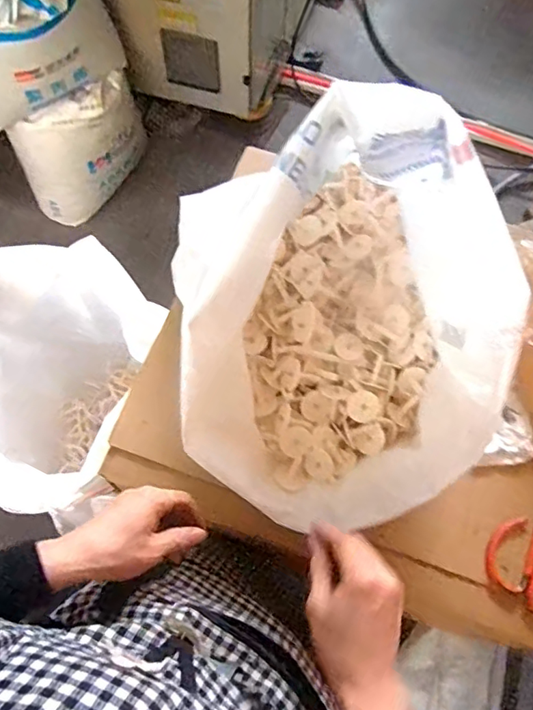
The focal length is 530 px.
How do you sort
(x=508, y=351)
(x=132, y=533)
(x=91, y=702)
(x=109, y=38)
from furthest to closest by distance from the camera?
(x=109, y=38)
(x=508, y=351)
(x=132, y=533)
(x=91, y=702)

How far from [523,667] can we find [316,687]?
101.2cm

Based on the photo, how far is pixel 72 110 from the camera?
4.260 feet

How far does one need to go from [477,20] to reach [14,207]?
5.324 feet

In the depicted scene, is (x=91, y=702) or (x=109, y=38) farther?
(x=109, y=38)

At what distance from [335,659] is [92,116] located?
1.331 meters

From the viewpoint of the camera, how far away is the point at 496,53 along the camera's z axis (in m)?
1.889

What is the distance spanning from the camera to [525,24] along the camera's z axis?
5.944ft

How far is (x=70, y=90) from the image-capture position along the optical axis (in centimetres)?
127.3

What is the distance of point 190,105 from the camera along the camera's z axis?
5.142 ft

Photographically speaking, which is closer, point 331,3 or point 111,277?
point 111,277

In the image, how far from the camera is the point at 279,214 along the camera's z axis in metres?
0.482

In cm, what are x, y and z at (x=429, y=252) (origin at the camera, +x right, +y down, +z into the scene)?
(17.2, -10.7, 57.6)

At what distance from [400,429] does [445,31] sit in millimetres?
1808

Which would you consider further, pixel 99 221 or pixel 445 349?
pixel 99 221

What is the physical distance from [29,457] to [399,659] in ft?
3.039

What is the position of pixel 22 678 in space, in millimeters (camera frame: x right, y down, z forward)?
(-121, 160, 249)

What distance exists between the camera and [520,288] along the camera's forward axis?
478 millimetres

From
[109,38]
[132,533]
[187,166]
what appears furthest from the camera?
[187,166]

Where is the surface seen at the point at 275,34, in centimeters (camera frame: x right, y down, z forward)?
(2.1, -83.3, 145.4)

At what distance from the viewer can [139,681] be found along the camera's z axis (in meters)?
0.271

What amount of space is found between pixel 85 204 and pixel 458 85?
138.1 cm

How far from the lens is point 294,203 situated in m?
0.485
